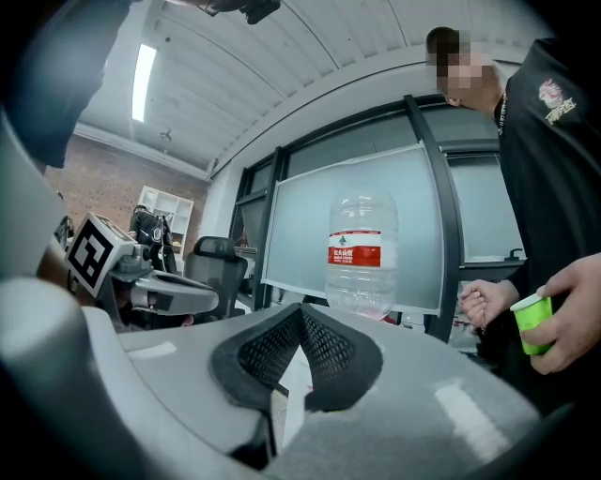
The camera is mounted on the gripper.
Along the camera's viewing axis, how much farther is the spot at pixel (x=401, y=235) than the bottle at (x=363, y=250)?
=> about 46.7 cm
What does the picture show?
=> A fisheye view from a gripper in an indoor workspace, with a large clear bottle ahead and a person in black on the right holding a green item.
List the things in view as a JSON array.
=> ["large clear bottle", "person", "green cup", "office chair", "whiteboard", "white shelf", "ceiling light", "black and white square marker", "gripper"]
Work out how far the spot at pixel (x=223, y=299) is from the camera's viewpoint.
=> about 89.9 cm
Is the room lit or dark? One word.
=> Lit
